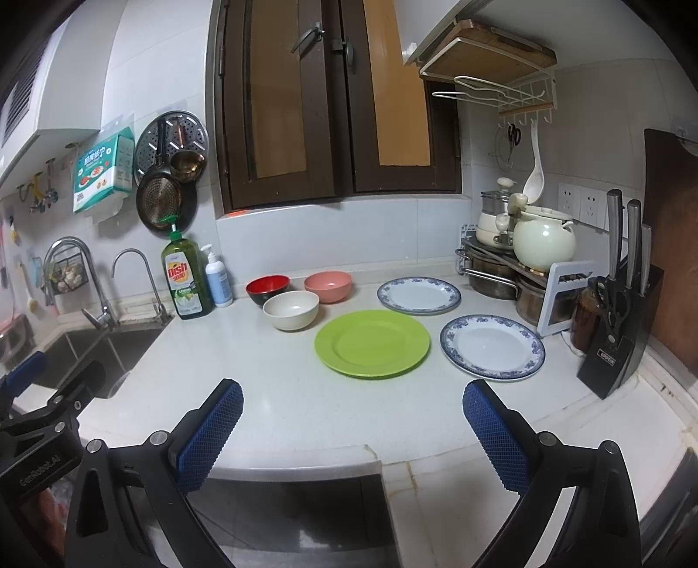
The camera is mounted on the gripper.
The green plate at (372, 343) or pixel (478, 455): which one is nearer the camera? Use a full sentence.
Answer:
When the green plate at (372, 343) and pixel (478, 455) are compared by distance to the camera, the closer is pixel (478, 455).
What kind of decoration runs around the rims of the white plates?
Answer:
A blue floral pattern
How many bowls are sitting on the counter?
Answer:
There are three bowls on the counter.
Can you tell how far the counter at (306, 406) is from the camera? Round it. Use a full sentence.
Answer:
The z-distance from the camera to the counter at (306, 406) is 0.38 m.
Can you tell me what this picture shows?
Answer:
A kitchen counter with bowls and plates set out on it, a sink and soap bottles to the left, and pots and a knife block to the right, with dark gripper parts in the foreground.
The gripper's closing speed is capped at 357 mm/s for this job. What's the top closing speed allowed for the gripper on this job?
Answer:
The gripper's closing speed is capped at 357 mm/s.
